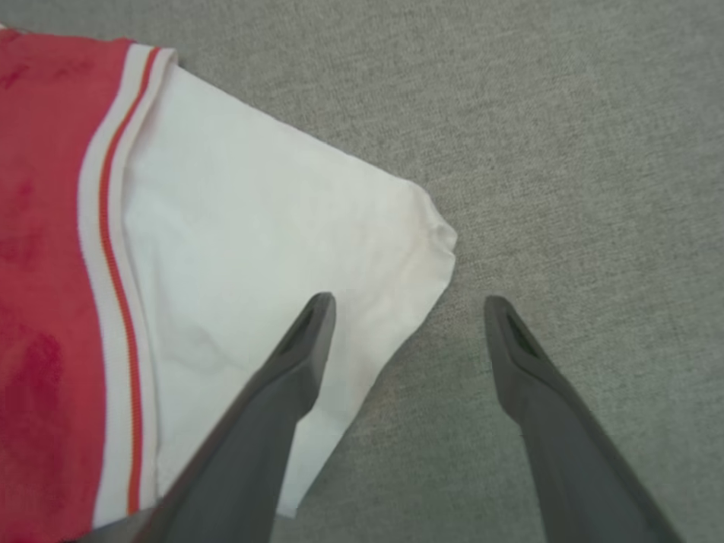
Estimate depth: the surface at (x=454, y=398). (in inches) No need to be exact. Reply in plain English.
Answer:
It's roughly 4 inches from the lens.
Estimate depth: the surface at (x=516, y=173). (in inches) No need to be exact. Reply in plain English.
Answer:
It's roughly 5 inches from the lens.
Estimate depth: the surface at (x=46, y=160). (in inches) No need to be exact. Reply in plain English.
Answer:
It's roughly 5 inches from the lens.
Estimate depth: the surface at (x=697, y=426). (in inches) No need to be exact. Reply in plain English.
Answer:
It's roughly 4 inches from the lens.
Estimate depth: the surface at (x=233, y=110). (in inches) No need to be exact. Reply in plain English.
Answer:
It's roughly 5 inches from the lens.
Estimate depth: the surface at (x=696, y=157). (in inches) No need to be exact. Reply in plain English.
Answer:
It's roughly 4 inches from the lens.
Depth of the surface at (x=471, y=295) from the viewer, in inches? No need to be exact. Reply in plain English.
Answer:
Around 5 inches.
